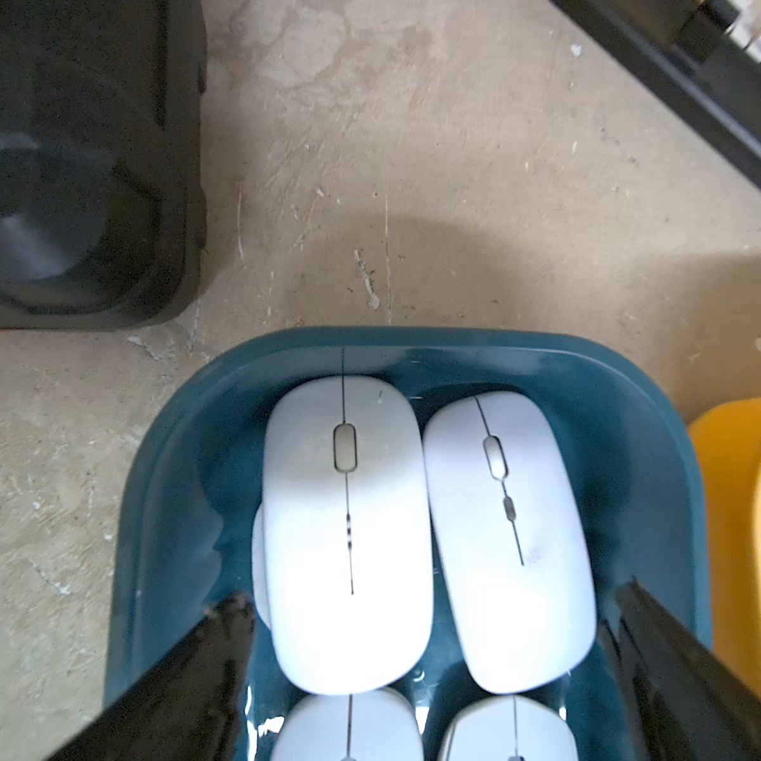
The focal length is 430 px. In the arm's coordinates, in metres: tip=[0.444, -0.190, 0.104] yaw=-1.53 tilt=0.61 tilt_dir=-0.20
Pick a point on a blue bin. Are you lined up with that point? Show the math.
Blue bin: at (647, 407)
Going straight down, the gripper lands at: (417, 544)
Offset right in the picture: about 0.069 m
Offset up in the picture: about 0.044 m
Picture right, in the arm's axes = (cos(yaw), sin(yaw)) = (cos(-1.53), sin(-1.53)) = (0.041, -0.999)
Picture up, in the arm's axes = (-sin(yaw), cos(yaw)) = (0.999, 0.041)
Move = offset right * picture right + offset up * picture up = 0.069 * (0.041, -0.999) + 0.044 * (0.999, 0.041) = (0.047, -0.067) m
Target = tip + move = (0.444, -0.190) + (0.047, -0.067) = (0.491, -0.257) m
Length of the move = sqrt(0.047^2 + (-0.067)^2) = 0.082 m
Lined up (within 0.02 m)? 0.082 >= 0.02, so no
